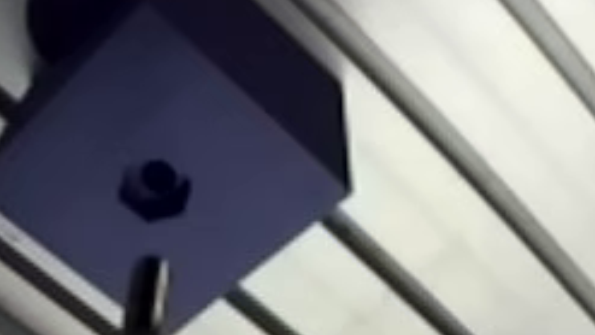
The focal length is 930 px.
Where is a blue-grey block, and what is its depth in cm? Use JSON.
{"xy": [193, 90], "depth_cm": 22.5}
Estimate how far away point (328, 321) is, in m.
0.358
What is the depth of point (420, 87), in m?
0.299
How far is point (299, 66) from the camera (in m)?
0.274
